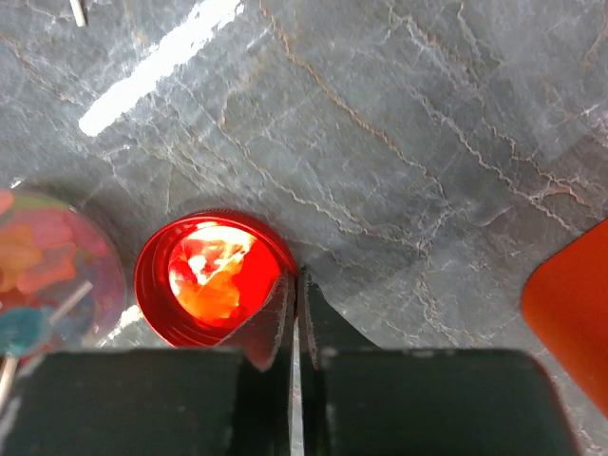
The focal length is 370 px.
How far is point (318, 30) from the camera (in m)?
0.120
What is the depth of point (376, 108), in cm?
12.7
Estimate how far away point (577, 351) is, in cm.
11.9
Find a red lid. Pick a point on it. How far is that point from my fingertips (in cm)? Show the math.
Where the fingertips would meet: at (297, 281), depth ≈ 14.9 cm
Red lid: at (207, 270), depth ≈ 15.1 cm
Ahead = object depth - fingertip depth = 15.1 - 14.9 = 0.2 cm
Right of the fingertips ≈ -3.7 cm
Down from the fingertips ≈ -0.4 cm
Total distance = sqrt(ahead^2 + right^2 + down^2) = sqrt(0.2^2 + (-3.7)^2 + (-0.4)^2) = 3.7 cm
